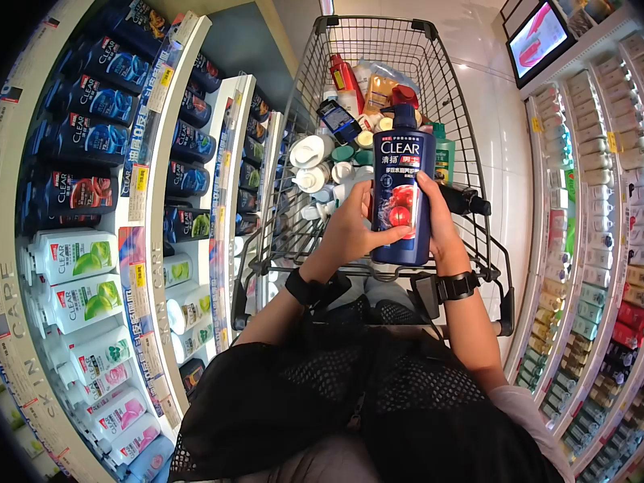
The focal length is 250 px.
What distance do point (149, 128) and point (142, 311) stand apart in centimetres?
32.9

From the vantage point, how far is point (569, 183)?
0.922 meters

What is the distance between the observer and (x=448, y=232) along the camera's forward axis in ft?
0.982

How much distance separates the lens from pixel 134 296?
13.28 inches

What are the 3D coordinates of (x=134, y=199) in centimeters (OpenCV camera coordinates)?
(-32.2, -7.3, 32.7)

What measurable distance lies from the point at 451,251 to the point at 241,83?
28.68 inches

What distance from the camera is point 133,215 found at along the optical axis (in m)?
0.330

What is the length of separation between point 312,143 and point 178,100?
312 mm

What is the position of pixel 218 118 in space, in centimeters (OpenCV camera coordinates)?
(-32.2, -37.0, 63.9)

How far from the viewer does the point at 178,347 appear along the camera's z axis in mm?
507

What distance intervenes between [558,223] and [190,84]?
1820 millimetres

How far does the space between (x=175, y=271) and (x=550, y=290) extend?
177.7 centimetres

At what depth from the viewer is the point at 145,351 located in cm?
34.6

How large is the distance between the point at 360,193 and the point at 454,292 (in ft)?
0.628

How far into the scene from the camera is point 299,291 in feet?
1.054

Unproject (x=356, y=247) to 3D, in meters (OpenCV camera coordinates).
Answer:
(0.044, 0.007, 0.310)

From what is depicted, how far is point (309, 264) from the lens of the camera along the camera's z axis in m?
0.330

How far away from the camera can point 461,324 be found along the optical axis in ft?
0.996
